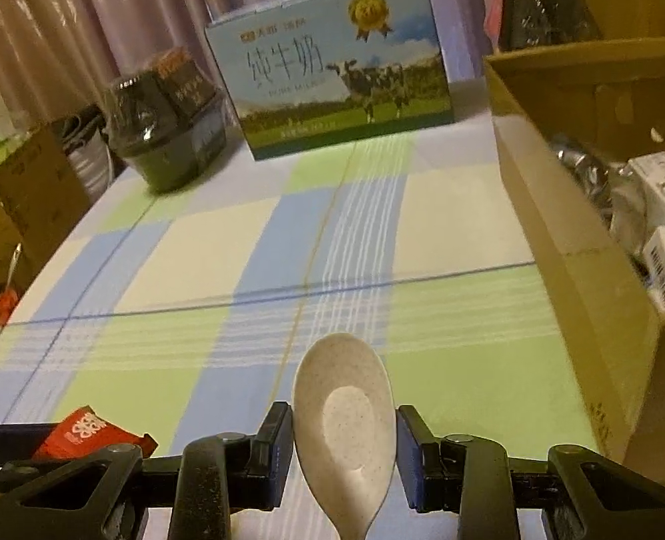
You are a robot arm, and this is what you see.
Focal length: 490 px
Of the spot at (32, 311) and the spot at (50, 355), which lies nearer to the camera? -> The spot at (50, 355)
More than 6 inches between the camera and the spot at (446, 525)? -> Yep
I'm trying to figure out how much farther back the spot at (435, 248) is than the spot at (458, 322). Any idea? -> 2.8 inches
Let me know the depth of the spot at (8, 250). -> 43.5 inches
Is the spot at (447, 519) more distant from the camera than 5.6 inches? -> Yep
The spot at (447, 519) to the spot at (50, 355), how far? -> 16.4 inches
